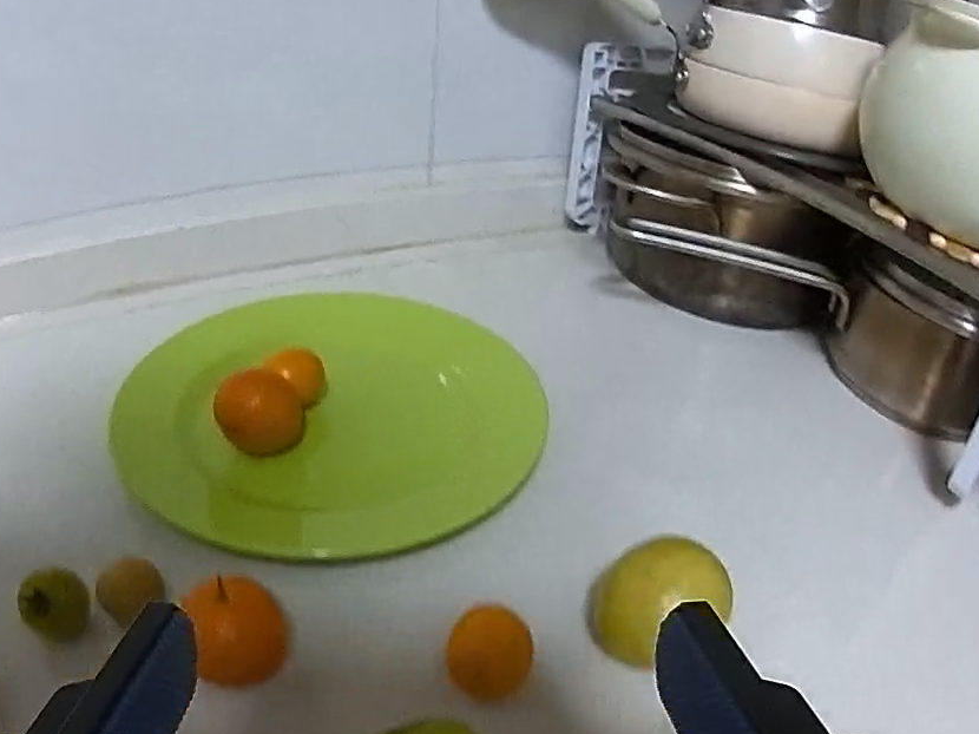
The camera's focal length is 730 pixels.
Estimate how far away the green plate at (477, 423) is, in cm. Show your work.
Actual size ≈ 21.8 cm
Opposite edges: (107, 427), (549, 427)
Size in pixels = 549 − 107 = 442 px
Distance = focal length × actual size ÷ size in pixels = 730 × 21.8 ÷ 442 = 36.0 cm
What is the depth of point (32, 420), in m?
0.369
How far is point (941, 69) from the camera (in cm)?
27.2
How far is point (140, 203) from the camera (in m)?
0.478
